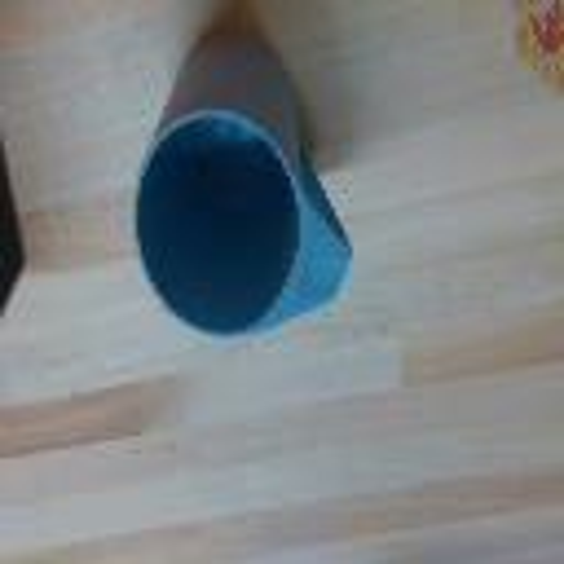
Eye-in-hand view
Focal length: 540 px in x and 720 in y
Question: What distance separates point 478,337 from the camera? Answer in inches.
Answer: Around 15.1 in

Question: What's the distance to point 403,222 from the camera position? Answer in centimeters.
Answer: Around 35.4 cm

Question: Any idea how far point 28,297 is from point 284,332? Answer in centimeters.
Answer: Around 17.4 cm

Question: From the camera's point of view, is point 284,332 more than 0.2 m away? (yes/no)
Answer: Yes

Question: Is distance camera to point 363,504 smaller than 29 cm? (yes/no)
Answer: No

